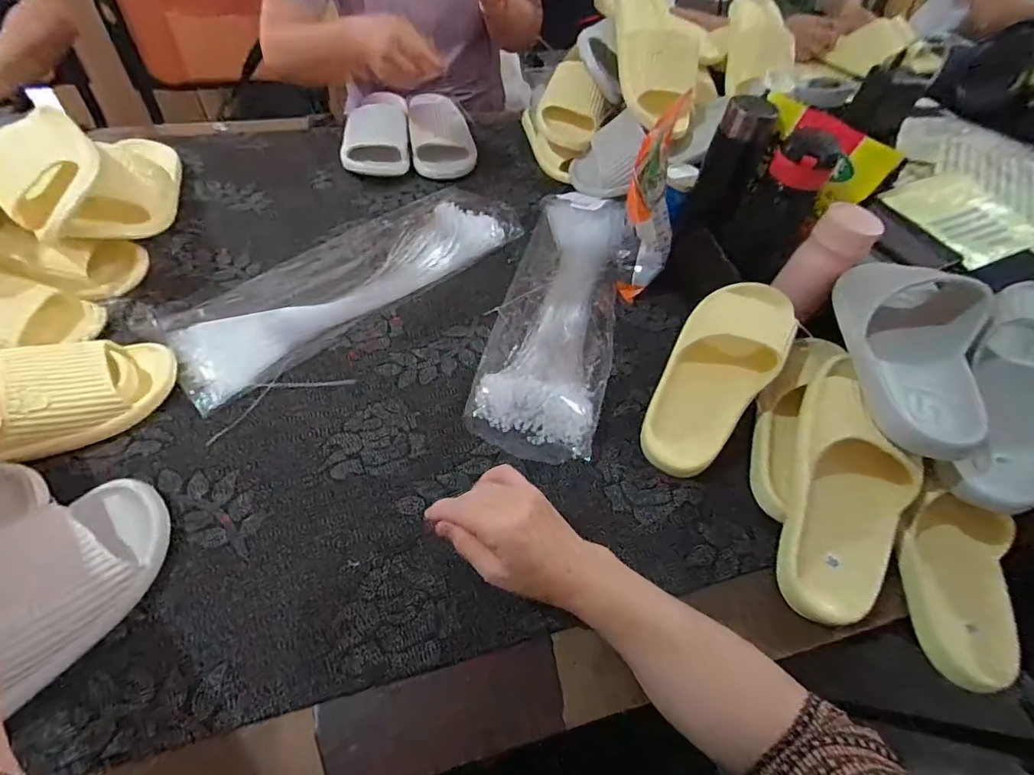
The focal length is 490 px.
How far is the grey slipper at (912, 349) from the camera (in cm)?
45.1
